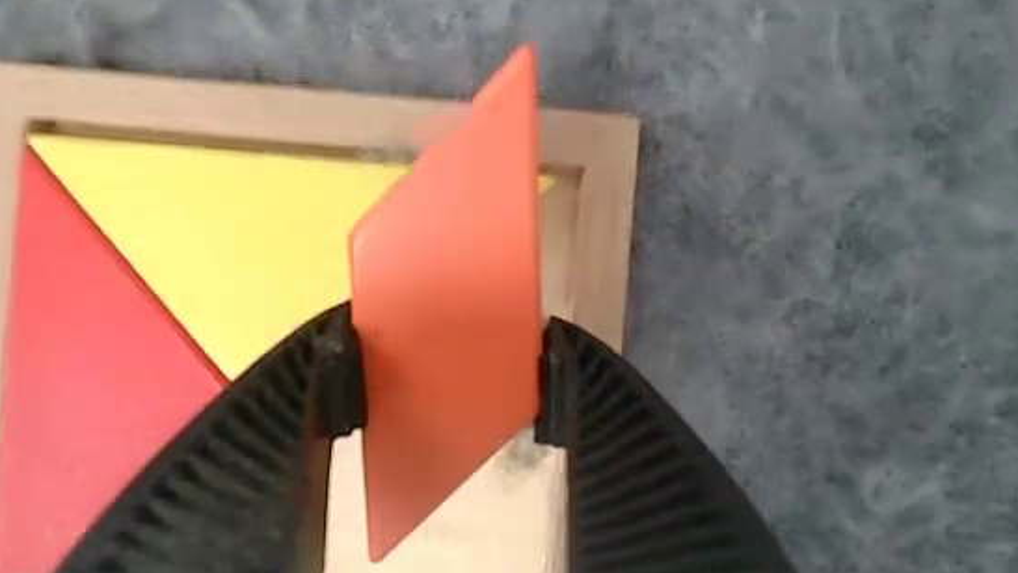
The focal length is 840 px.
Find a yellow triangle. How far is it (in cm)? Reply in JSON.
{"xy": [233, 226], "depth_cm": 15.7}
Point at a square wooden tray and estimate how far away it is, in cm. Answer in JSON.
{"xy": [308, 99], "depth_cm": 16.1}
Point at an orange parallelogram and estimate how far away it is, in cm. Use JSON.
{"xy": [456, 263], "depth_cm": 11.8}
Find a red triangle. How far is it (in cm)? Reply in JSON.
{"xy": [84, 374], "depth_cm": 15.7}
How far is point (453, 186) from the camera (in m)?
0.12
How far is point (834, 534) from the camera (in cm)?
16.3
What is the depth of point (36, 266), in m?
0.16
